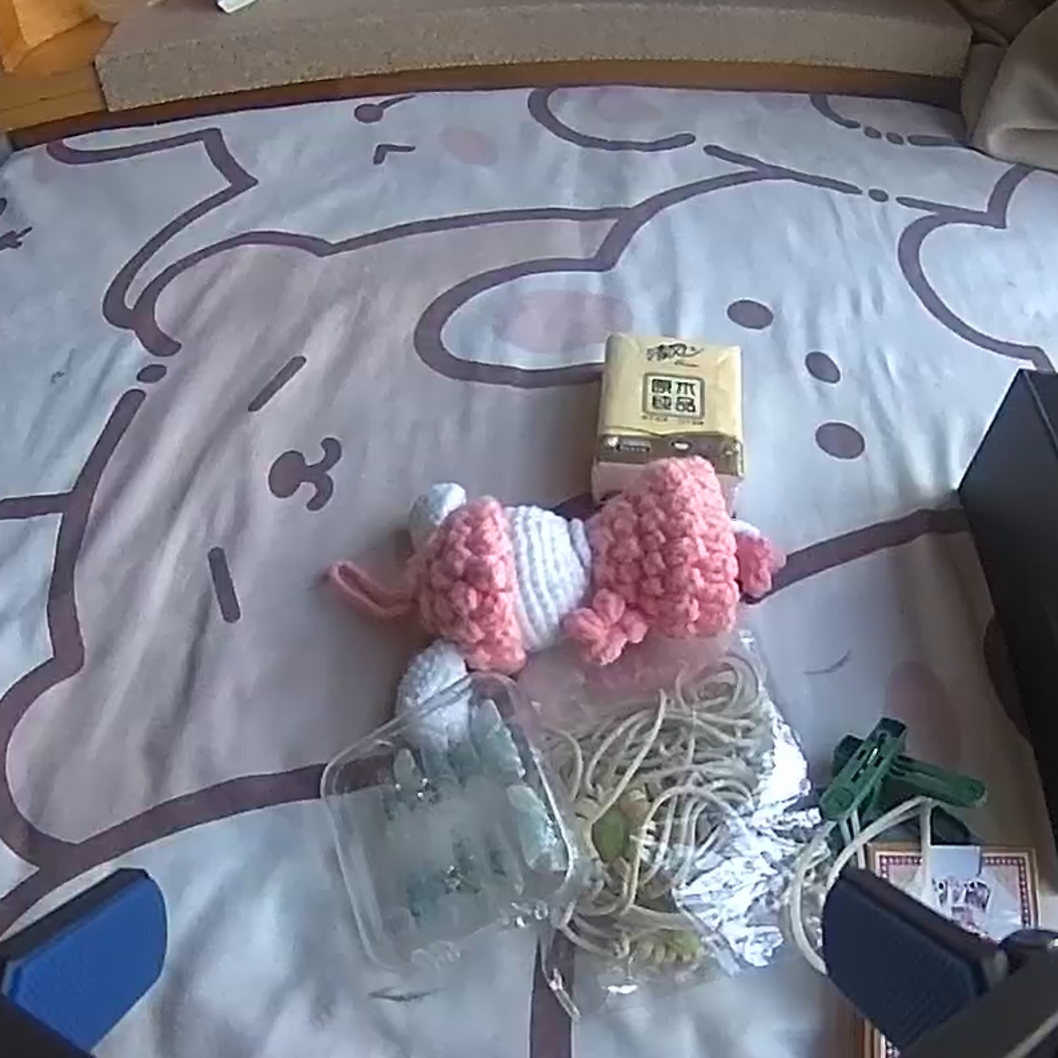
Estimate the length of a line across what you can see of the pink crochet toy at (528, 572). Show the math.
True span: about 12.9 cm
Opposite edges: (367, 611), (740, 523)
Span in pixels = sqrt((740 - 367)^2 + (611 - 523)^2) = 383 px
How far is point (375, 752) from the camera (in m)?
0.314
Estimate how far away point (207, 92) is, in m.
0.525
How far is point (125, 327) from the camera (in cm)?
43.8
